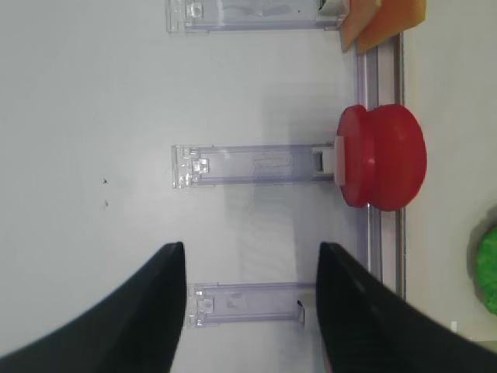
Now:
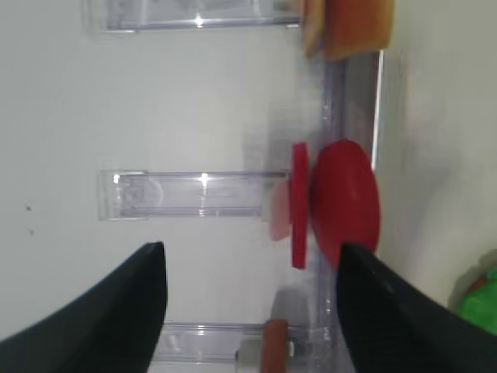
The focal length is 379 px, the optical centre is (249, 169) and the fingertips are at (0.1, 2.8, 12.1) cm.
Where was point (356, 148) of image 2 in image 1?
[403, 109]
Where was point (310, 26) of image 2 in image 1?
[354, 22]
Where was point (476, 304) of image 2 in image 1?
[491, 245]
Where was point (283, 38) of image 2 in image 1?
[322, 38]
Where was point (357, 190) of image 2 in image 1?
[409, 137]
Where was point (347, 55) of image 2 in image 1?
[383, 41]
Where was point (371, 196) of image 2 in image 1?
[420, 143]
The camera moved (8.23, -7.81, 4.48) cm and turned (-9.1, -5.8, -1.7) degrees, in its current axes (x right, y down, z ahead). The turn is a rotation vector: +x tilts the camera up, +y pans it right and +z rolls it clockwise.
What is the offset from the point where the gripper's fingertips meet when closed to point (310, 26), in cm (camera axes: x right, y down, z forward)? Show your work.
In image 1: (354, 22)
Lens distortion: small
Without the rotation = (354, 22) rotated by (9.1, 5.8, 1.7) degrees = (413, -55)
Parallax in x = 413 − 310 = 103 px
Pixels from centre = 413 − 249 = 164 px
Depth = (focal length × move right − pixels from centre × move ahead) / parallax = (379 × 8.23 − 164 × 4.48) / 103 = (3119.17 − 734.72) / 103 = 2384.45 / 103 = 23.1 cm
Right of the camera = (x − centre x) × depth / focal length = (310 − 249) × 23.1 / 379 = 3.7 cm
Down from the camera = (y − centre y) × depth / focal length = (26 − 169) × 23.1 / 379 = -8.7 cm
From the fingertips = (right, down, depth) − fingertips = (3.7, -8.7, 23.1) − (0.1, 2.8, 12.1) = (3.6, -11.5, 11.0) cm
Between the fingers? no
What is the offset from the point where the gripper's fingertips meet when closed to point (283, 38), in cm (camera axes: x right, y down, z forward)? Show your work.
In image 1: (322, 38)
Lens distortion: small
Without the rotation = (322, 38) rotated by (9.1, 5.8, 1.7) degrees = (375, -36)
Parallax in x = 375 − 283 = 92 px
Pixels from centre = 375 − 249 = 126 px
Depth = (focal length × move right − pixels from centre × move ahead) / parallax = (379 × 8.23 − 126 × 4.48) / 92 = (3119.17 − 564.48) / 92 = 2554.69 / 92 = 27.8 cm
Right of the camera = (x − centre x) × depth / focal length = (283 − 249) × 27.8 / 379 = 2.5 cm
Down from the camera = (y − centre y) × depth / focal length = (38 − 169) × 27.8 / 379 = -9.6 cm
From the fingertips = (right, down, depth) − fingertips = (2.5, -9.6, 27.8) − (0.1, 2.8, 12.1) = (2.4, -12.4, 15.7) cm
Between the fingers? no
